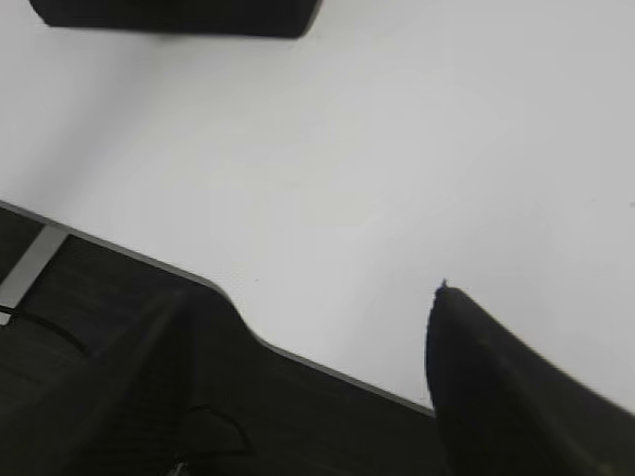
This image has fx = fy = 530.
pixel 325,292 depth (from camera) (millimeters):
333
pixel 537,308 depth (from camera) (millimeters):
308
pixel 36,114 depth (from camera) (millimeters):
429
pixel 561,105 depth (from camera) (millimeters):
373
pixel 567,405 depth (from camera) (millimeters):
76
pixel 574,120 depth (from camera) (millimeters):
365
